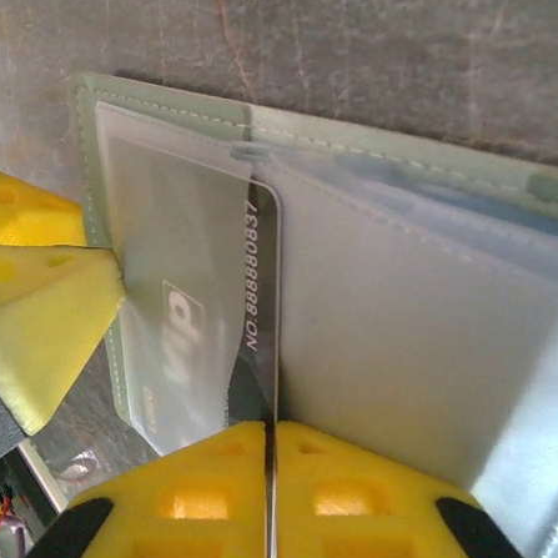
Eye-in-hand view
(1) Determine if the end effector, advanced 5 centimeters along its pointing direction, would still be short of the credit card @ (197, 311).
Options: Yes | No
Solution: No
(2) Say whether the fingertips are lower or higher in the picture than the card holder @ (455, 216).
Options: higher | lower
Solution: lower
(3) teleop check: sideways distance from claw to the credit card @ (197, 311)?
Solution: Left by 1.8 centimeters.
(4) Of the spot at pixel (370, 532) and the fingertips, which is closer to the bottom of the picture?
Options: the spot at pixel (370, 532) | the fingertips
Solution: the spot at pixel (370, 532)
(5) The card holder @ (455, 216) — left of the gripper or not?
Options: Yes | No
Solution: No
